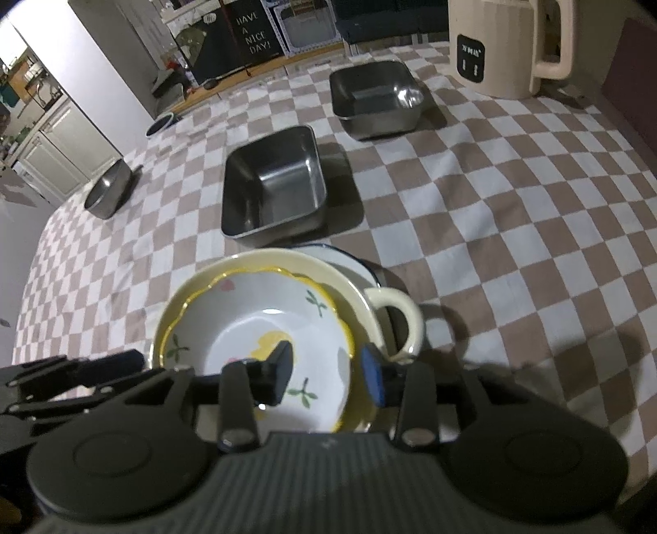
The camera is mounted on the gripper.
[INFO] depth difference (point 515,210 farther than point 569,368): 0.068 m.
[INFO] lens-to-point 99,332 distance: 0.317 m.
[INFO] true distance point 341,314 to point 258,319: 0.067 m.
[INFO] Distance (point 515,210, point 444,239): 0.080 m.
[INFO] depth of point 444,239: 0.252 m.
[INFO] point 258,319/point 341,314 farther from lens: Point 258,319.
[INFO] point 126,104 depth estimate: 1.483 m.
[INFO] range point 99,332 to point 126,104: 2.018 m.
